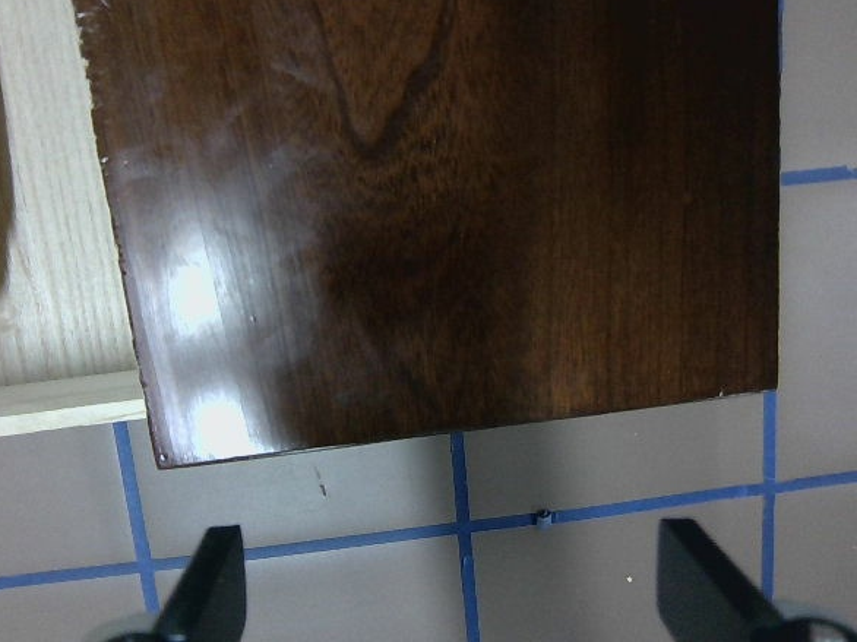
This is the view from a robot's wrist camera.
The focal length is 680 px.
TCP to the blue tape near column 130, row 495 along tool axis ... 32 centimetres
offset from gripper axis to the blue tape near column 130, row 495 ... 21 centimetres left and 13 centimetres down
